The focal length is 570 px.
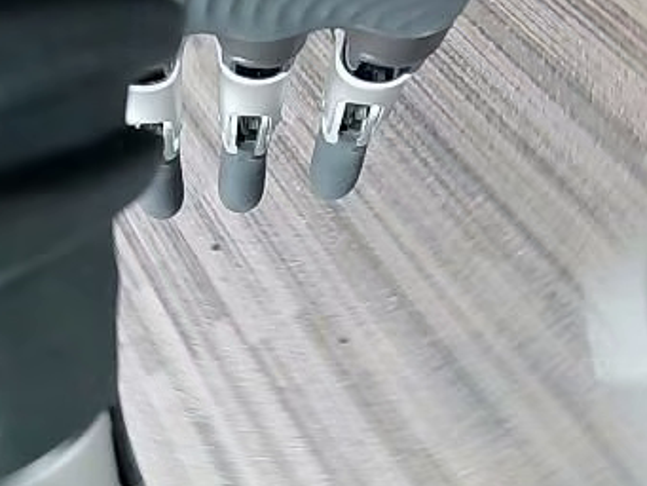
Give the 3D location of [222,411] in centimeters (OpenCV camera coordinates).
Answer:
(-10.8, 18.2, 61.0)

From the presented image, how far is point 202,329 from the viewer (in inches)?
24.96

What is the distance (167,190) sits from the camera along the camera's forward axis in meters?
0.157

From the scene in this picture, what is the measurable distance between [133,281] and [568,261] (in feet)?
1.481

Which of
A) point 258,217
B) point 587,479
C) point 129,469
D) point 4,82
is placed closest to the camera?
point 4,82

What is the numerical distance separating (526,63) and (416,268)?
0.223 metres

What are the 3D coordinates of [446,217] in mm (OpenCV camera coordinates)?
(116, -24, 596)

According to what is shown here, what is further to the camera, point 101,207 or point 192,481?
point 192,481

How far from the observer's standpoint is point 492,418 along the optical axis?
1.816ft

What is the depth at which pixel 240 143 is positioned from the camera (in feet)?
0.546

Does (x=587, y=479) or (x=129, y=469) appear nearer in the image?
(x=129, y=469)

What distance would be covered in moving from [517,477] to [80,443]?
54.6cm

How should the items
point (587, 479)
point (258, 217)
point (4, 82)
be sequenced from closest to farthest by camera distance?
point (4, 82) → point (587, 479) → point (258, 217)

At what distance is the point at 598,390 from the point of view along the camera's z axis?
0.541 m

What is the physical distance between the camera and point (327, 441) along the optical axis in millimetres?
580

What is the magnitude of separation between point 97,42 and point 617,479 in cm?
57.8

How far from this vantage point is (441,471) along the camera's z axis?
1.814 ft

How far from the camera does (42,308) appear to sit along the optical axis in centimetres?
5.5

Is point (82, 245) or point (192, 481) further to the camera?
point (192, 481)

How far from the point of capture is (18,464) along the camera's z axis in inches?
2.20

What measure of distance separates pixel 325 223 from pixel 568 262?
0.725ft

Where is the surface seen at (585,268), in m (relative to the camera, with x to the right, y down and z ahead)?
(0.222, 0.023, 0.562)

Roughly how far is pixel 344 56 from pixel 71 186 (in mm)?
93
